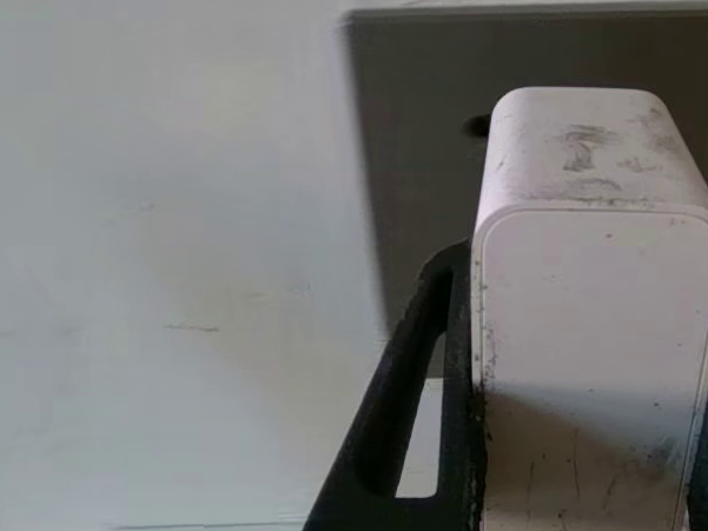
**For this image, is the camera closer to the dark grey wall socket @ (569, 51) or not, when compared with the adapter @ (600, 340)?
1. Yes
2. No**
2

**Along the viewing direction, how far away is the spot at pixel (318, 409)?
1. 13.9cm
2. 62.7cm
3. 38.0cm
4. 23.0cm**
4

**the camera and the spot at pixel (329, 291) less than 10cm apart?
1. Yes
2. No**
2

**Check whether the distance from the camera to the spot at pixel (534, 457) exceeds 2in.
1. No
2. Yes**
2

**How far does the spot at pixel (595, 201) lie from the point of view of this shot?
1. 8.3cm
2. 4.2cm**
1

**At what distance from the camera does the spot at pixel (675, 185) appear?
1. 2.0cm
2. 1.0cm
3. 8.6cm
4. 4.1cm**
3

